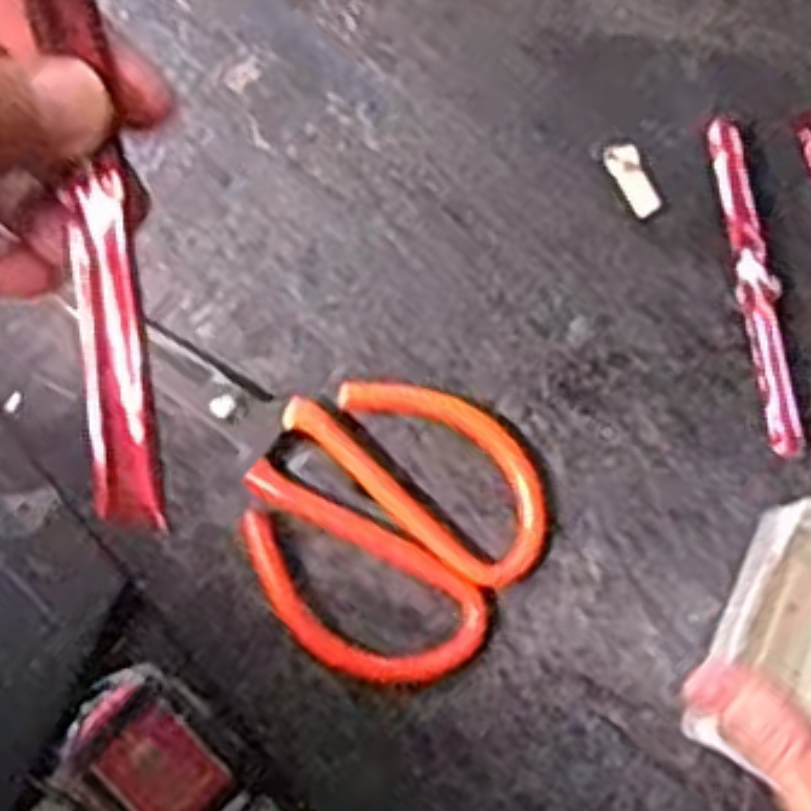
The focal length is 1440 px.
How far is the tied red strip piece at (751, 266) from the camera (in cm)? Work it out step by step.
Opposite edges: (725, 117), (787, 459)
True size ≈ 14.1 cm
Size in pixels = √((787 - 725)² + (459 - 117)²) = 348 px
Distance = focal length · true size / size in pixels = 1440 · 14.1 / 348 = 58.3 cm
